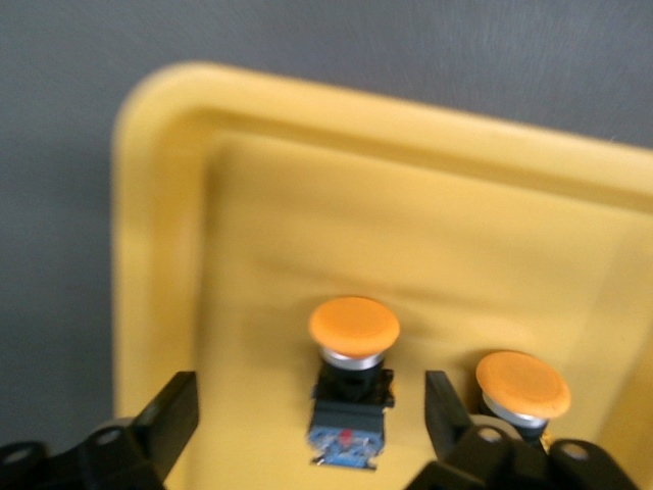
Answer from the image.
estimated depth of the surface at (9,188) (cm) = 19.6
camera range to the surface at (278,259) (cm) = 18.9
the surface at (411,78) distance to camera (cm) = 16.0
